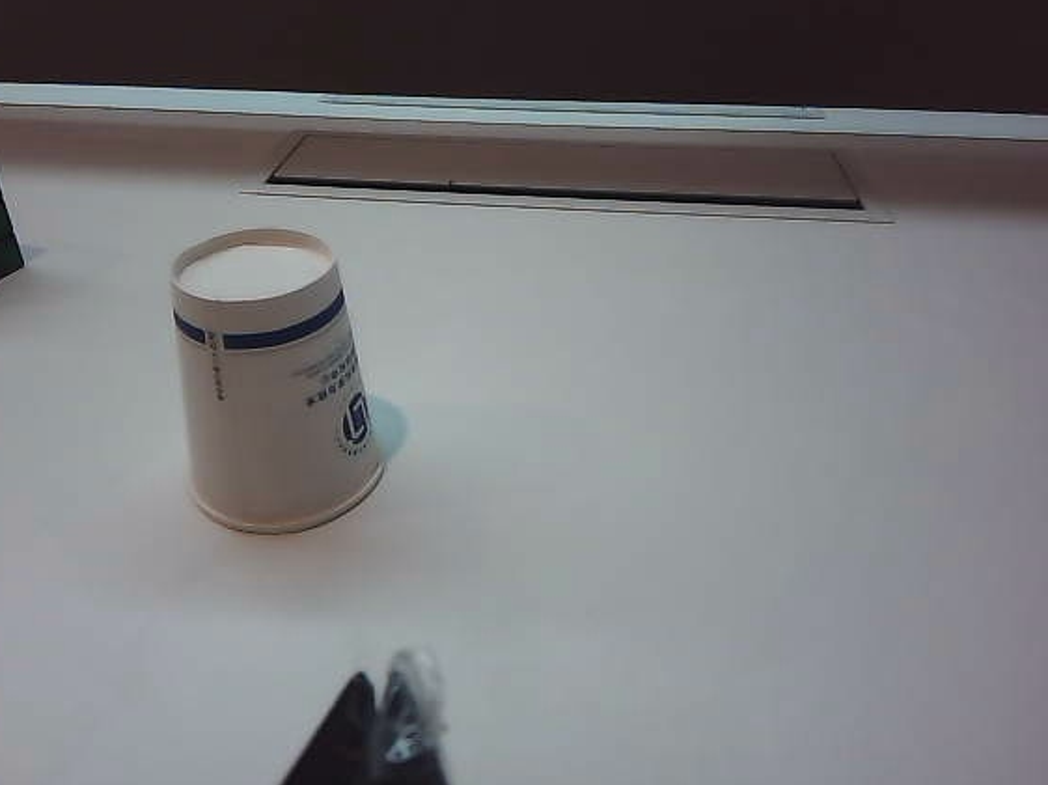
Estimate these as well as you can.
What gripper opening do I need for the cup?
5.8 centimeters
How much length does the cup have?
10.6 centimeters
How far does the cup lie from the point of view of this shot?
27.9 centimeters
